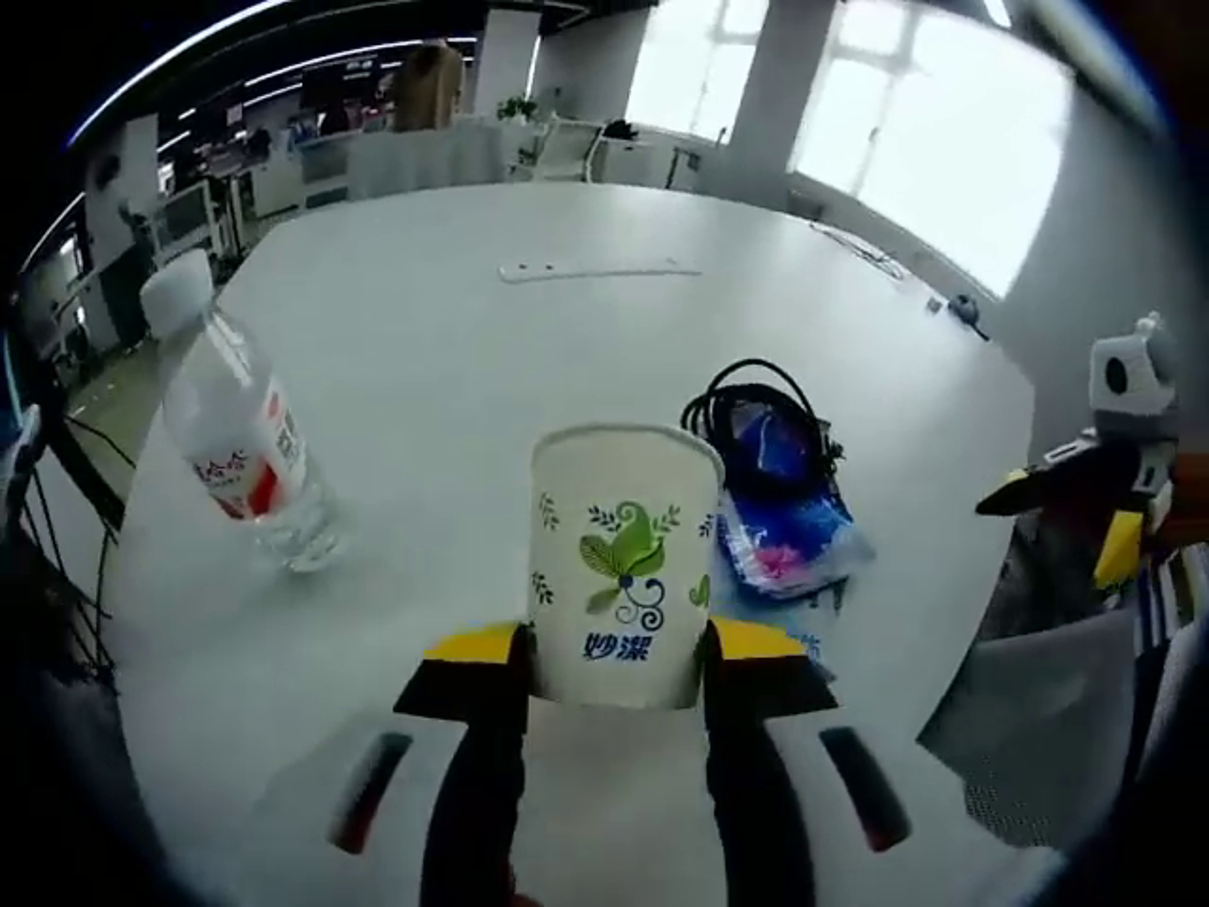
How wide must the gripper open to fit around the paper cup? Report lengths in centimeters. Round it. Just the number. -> 5
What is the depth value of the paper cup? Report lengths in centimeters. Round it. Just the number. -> 11
